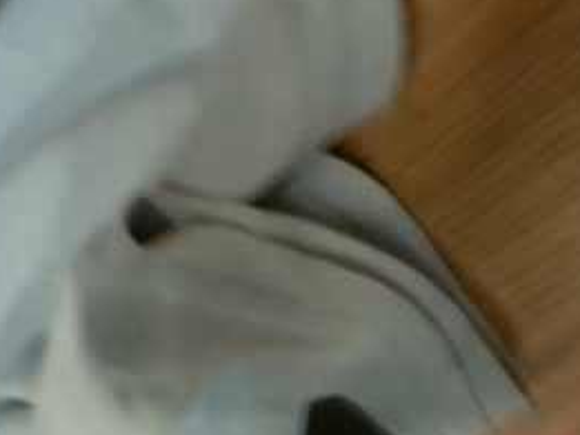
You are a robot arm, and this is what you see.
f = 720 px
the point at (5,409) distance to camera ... 0.188 metres
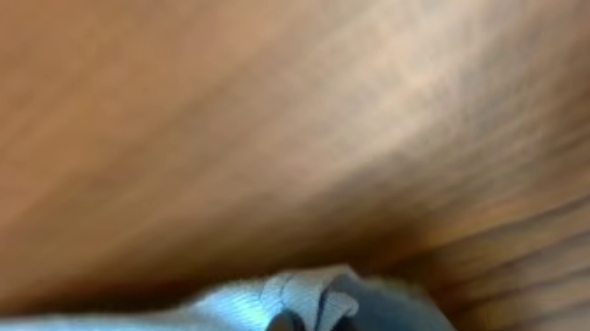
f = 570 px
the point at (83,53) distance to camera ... 0.184 metres
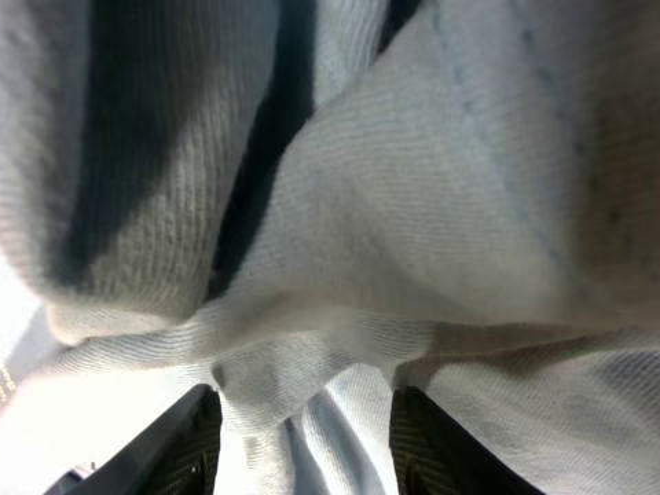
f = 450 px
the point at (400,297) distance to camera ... 0.067 metres
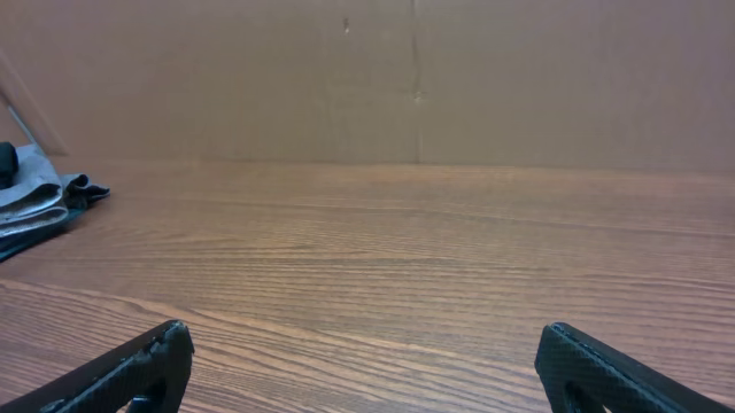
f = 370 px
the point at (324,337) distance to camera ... 0.325 metres
